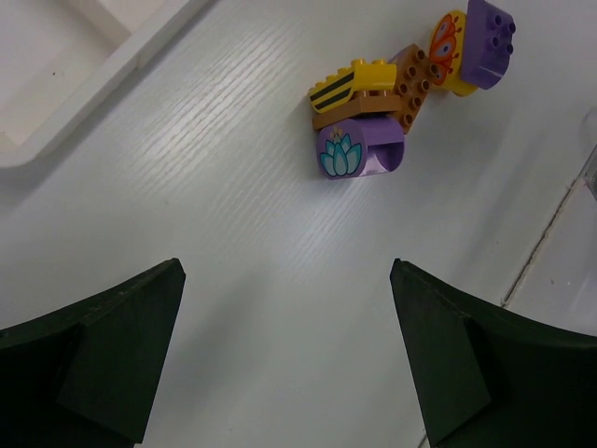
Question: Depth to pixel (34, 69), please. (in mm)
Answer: Somewhere near 197mm.

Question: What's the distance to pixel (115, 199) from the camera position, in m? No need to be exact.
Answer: 0.22m or so.

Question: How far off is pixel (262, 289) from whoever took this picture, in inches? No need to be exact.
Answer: Maybe 10in.

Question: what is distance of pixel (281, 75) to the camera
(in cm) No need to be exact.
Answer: 26cm, roughly.

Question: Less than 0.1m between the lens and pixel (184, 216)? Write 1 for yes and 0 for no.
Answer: 0

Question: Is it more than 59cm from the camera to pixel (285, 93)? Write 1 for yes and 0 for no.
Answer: 0

